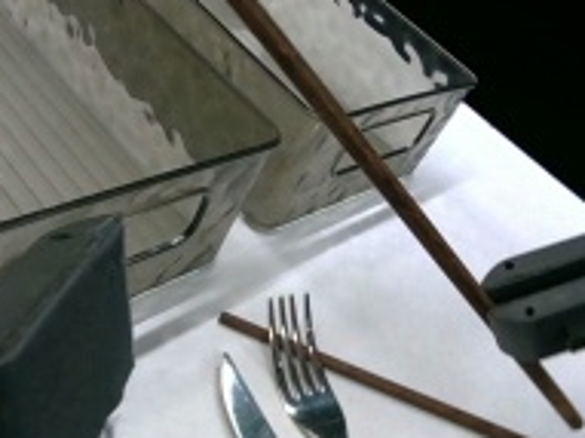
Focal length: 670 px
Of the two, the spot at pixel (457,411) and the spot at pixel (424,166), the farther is the spot at pixel (424,166).
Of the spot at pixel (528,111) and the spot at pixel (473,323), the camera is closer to the spot at pixel (473,323).
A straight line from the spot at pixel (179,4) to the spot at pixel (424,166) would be 20.3cm long.
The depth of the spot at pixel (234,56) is 31.2cm.
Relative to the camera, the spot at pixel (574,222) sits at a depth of 47.8cm.
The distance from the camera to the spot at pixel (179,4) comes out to 32.8cm.
